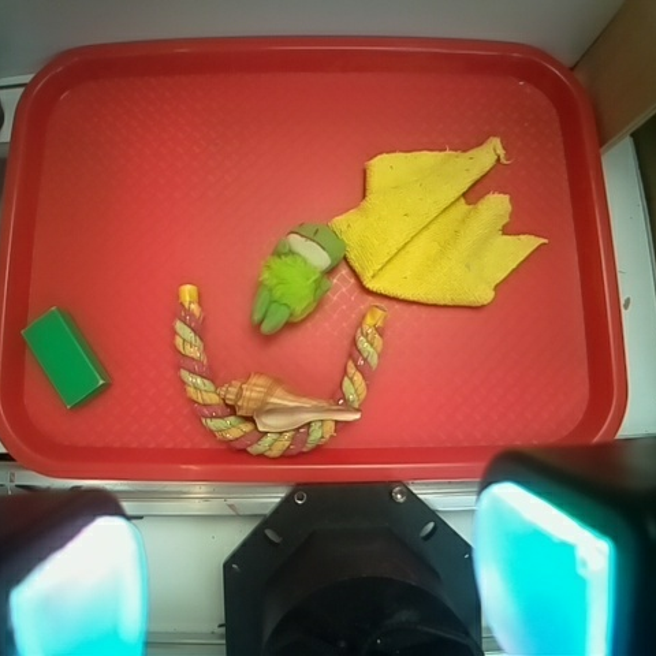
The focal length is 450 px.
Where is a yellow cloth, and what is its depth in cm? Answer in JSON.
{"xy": [436, 233], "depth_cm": 29.3}
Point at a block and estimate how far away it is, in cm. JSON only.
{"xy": [64, 356], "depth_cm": 27.8}
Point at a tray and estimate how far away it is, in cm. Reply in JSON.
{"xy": [144, 164], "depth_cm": 30.5}
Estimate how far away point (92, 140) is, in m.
0.308
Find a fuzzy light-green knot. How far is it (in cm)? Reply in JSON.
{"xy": [294, 280], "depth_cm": 26.3}
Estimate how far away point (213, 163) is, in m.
0.305
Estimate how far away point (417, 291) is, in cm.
28.8
